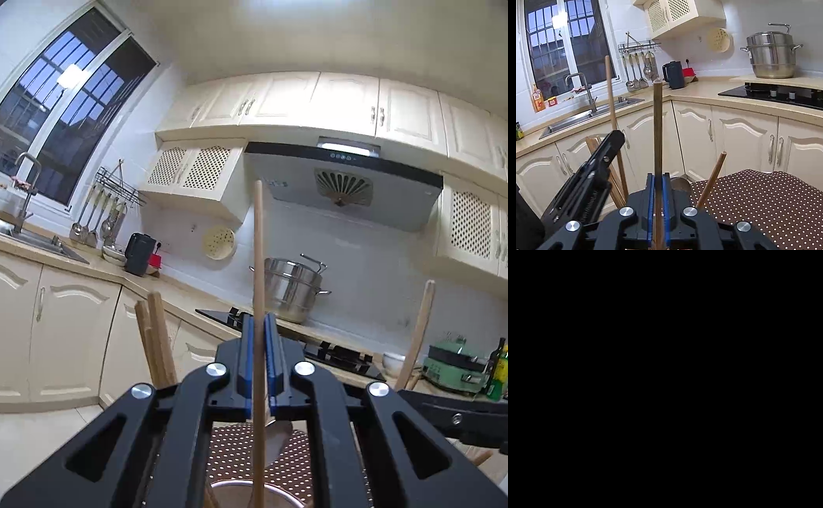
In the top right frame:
<question>Determine the additional camera distance of the brown polka-dot tablecloth at (782,214) over the darker flat wooden utensil handle at (657,129). Measure in millimetres. Digits only.</question>
<answer>143</answer>
<question>Which object lies further away from the lens, the surface at (710,82) or the surface at (607,164)?</question>
<answer>surface at (710,82)</answer>
<question>For this image, determine the depth of the surface at (637,246). Measure in millimetres. Digits only.</question>
<answer>60</answer>
<question>What's the depth to the surface at (646,197), in millimetres? Digits only.</question>
<answer>88</answer>
<question>How far are the surface at (646,197) and the brown polka-dot tablecloth at (782,214) from each other, in millimetres? Digits only.</question>
<answer>325</answer>
<question>Estimate depth: the surface at (655,1). Measure in millimetres. Digits only.</question>
<answer>1348</answer>
<question>the surface at (593,188) further than 260 mm from cam
True or false?</question>
<answer>false</answer>
<question>Estimate the true distance between the surface at (607,164) and the darker flat wooden utensil handle at (657,129). Measure in millimetres. Digits only.</question>
<answer>64</answer>
